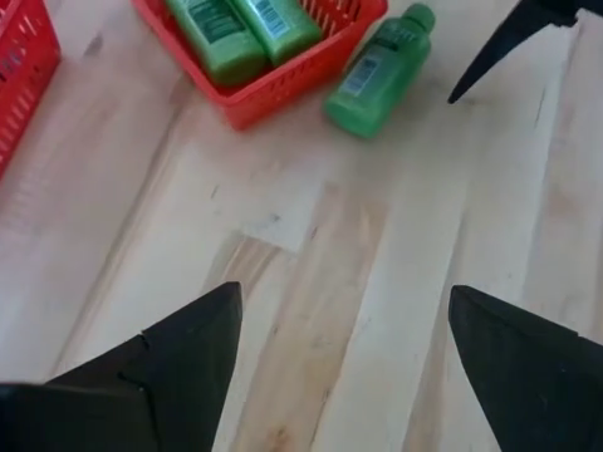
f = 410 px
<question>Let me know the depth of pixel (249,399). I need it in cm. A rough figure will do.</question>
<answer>22 centimeters.</answer>
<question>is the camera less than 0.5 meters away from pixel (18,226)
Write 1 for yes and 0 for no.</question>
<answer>1</answer>
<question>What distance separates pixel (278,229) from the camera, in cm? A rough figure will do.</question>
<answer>25 centimeters.</answer>
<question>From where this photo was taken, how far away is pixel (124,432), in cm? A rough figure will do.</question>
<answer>5 centimeters.</answer>
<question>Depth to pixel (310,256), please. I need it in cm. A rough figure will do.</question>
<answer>24 centimeters.</answer>
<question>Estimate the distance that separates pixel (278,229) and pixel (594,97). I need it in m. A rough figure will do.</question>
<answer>0.26 meters.</answer>
